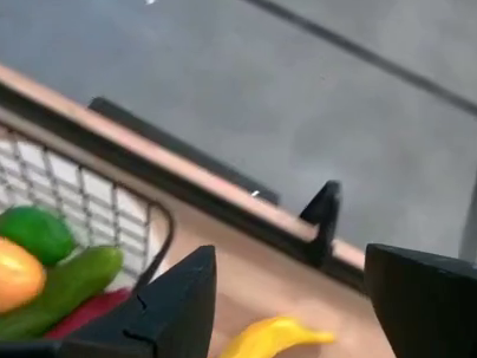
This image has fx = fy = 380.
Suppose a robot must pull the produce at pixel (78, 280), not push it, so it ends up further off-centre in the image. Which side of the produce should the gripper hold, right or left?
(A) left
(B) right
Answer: A
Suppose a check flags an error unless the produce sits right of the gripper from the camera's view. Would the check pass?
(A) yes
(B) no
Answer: B
